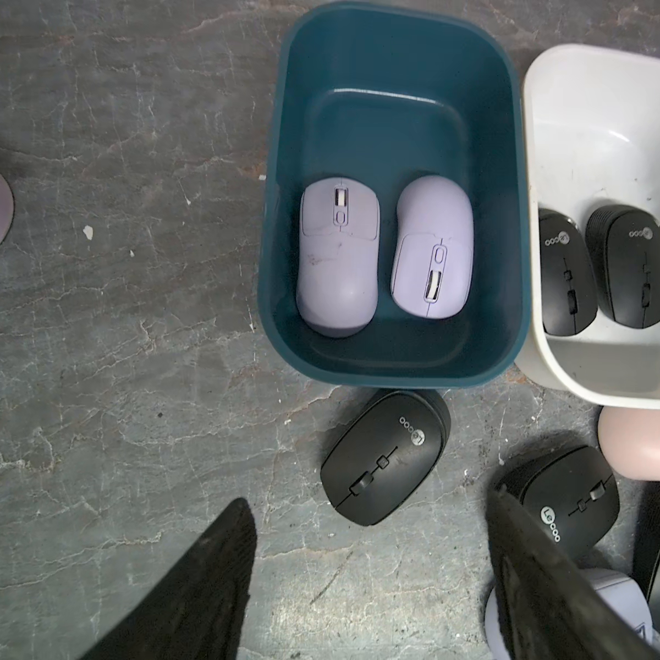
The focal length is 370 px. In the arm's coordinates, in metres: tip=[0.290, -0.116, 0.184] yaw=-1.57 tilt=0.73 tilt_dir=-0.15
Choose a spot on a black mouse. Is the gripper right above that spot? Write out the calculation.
Black mouse: at (385, 457)
Spot straight below the gripper: (341, 461)
Gap right in the picture: about 0.027 m
Gap up in the picture: about 0.002 m
Picture right, in the arm's axes = (cos(yaw), sin(yaw)) = (cos(-1.57), sin(-1.57)) = (0.001, -1.000)
Picture up, in the arm's axes = (-sin(yaw), cos(yaw)) = (1.000, 0.001)
Move = gap right * picture right + gap up * picture up = 0.027 * (0.001, -1.000) + 0.002 * (1.000, 0.001) = (0.002, -0.027) m
New position = tip + move = (0.290, -0.116) + (0.002, -0.027) = (0.292, -0.143) m
Length of the move = sqrt(0.002^2 + (-0.027)^2) = 0.027 m
Lined up (within 0.02 m)? 0.027 >= 0.02, so no
